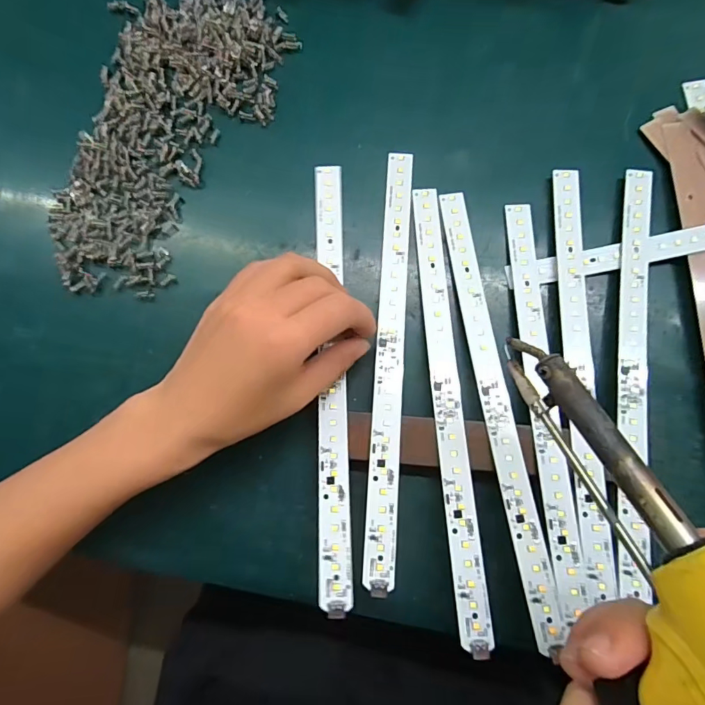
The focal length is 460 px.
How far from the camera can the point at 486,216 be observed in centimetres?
31.9

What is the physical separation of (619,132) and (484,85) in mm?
103

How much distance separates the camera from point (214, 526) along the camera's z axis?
0.944 ft

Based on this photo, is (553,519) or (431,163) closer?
(553,519)

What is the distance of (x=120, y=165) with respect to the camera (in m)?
0.33

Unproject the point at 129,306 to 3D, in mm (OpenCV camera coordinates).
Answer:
(-154, -31, 314)

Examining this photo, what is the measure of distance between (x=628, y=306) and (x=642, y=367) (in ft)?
0.14

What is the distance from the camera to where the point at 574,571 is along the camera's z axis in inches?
9.86

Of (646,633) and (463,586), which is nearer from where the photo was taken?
(646,633)

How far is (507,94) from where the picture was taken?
336mm

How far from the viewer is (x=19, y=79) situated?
35.4 centimetres

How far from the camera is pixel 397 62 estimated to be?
1.119ft

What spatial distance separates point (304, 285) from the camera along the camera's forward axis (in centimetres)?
25.0

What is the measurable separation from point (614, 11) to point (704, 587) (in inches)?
15.80

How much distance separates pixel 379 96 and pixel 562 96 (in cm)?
13.4

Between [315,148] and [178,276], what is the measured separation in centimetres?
13.5

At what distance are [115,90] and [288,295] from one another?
0.774 feet

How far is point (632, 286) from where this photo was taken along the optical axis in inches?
11.78

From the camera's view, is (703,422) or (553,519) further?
(703,422)

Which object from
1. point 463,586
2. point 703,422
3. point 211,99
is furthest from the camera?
point 211,99

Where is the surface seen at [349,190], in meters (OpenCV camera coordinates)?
(-0.002, -0.116, 0.324)

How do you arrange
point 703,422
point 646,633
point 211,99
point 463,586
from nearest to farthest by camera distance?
1. point 646,633
2. point 463,586
3. point 703,422
4. point 211,99

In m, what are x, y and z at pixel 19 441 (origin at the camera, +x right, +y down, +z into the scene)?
(-0.223, 0.059, 0.305)
